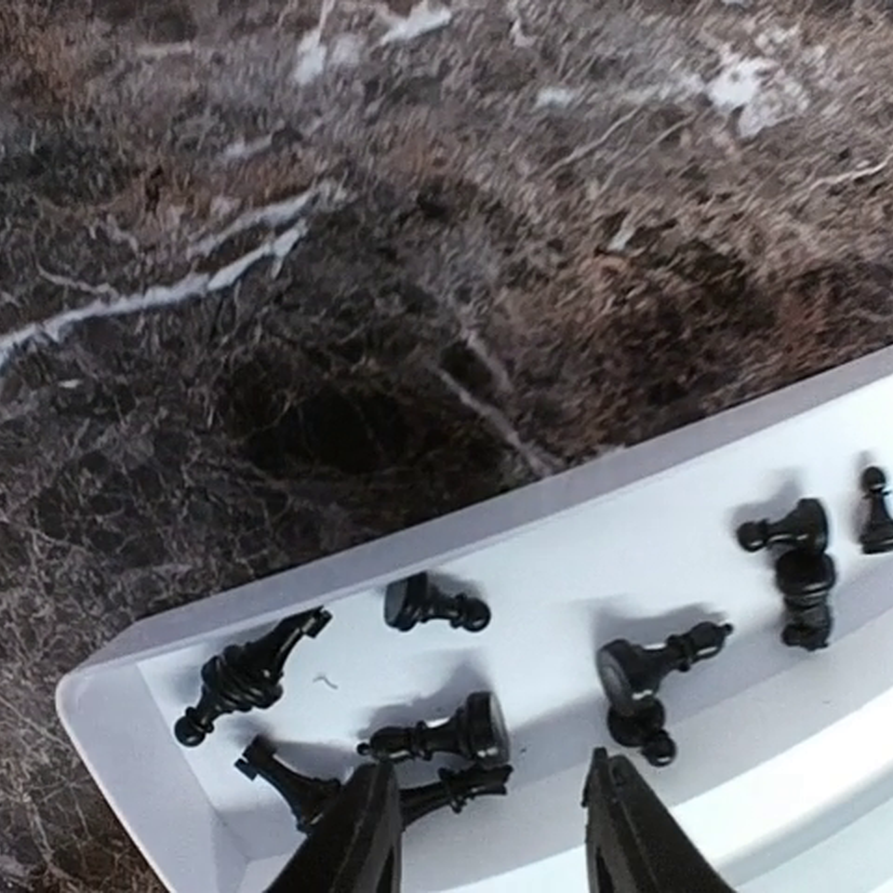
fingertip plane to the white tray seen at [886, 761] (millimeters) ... 51
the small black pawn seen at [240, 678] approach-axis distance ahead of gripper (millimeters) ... 38
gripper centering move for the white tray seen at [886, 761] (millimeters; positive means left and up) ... [-138, -81]
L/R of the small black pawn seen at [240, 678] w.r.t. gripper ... left
